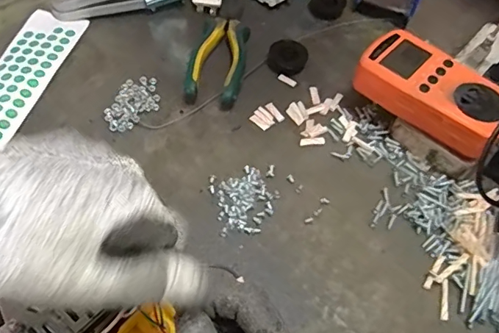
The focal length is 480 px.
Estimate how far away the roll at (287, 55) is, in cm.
48.4
